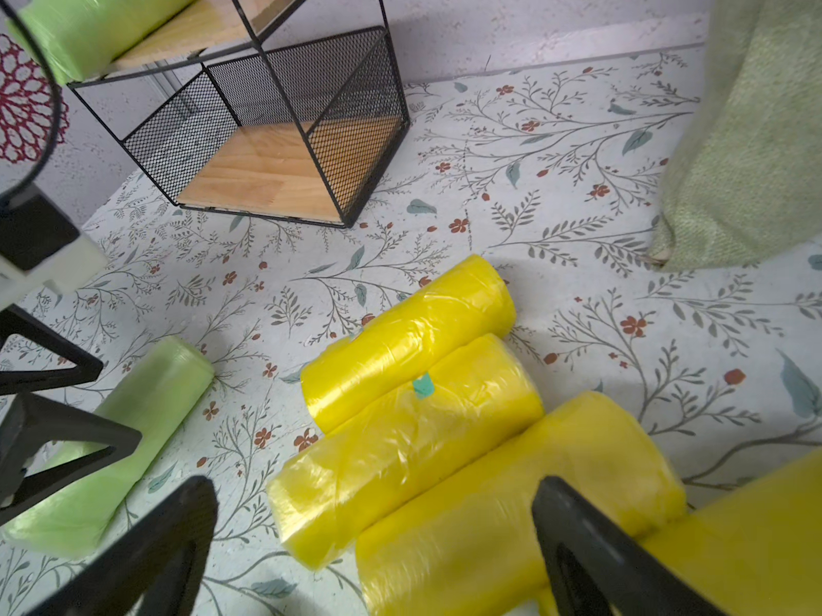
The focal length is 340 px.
What is the depth value of the yellow rolls (cm)? Round it.
=> 20
In this wrist-cam shot, is the yellow rolls right of the fingers?
=> Yes
